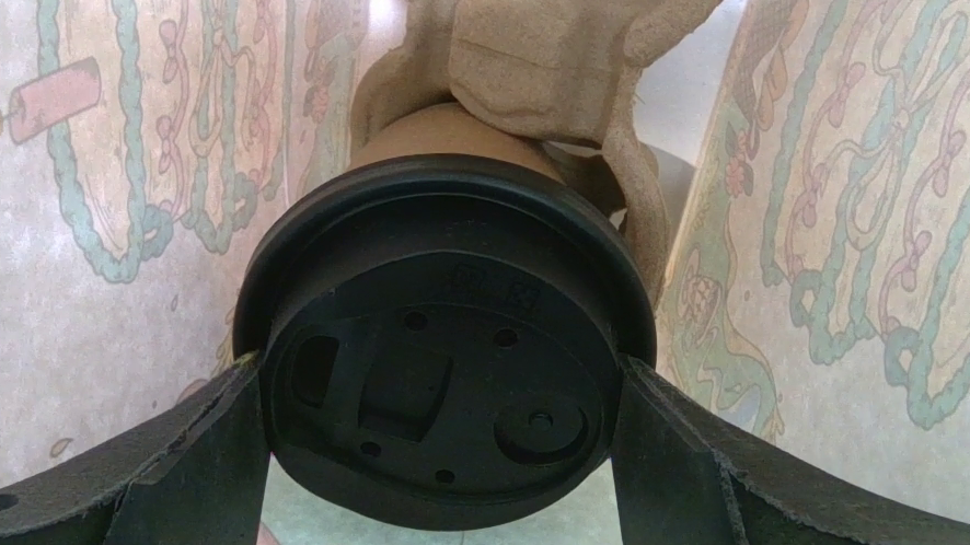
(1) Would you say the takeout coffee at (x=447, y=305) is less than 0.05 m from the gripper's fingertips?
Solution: yes
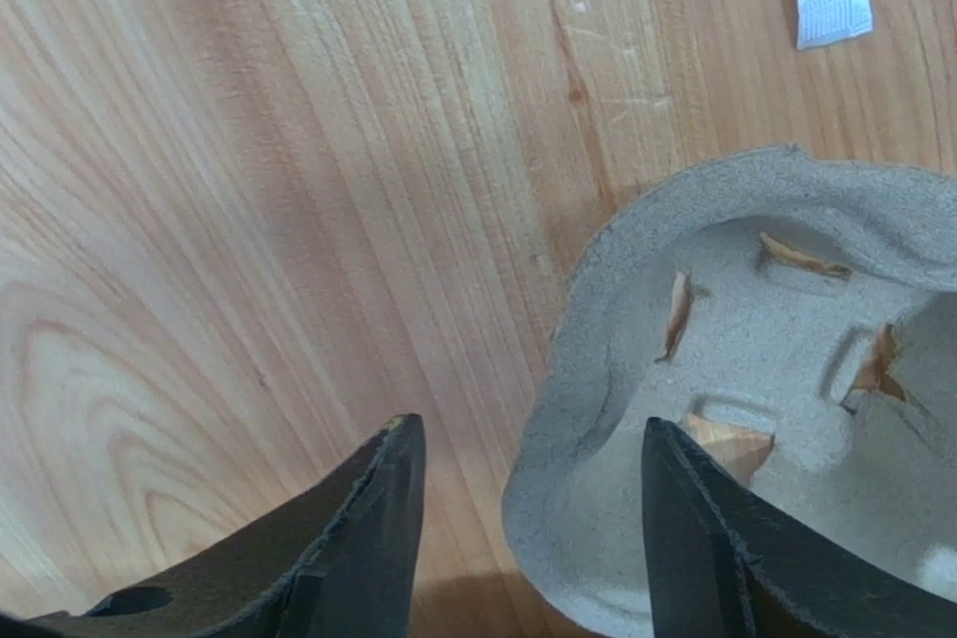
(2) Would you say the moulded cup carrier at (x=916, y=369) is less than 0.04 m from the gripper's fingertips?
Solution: no
